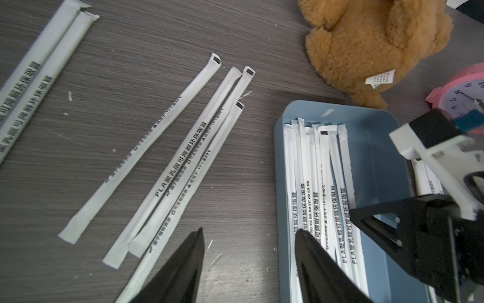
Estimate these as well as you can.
side-to-side offset of the storage box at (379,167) from fingertips
(in mm) Use a full sentence.
Answer: Lining my fingers up with the storage box takes a sideways move of 197 mm right.
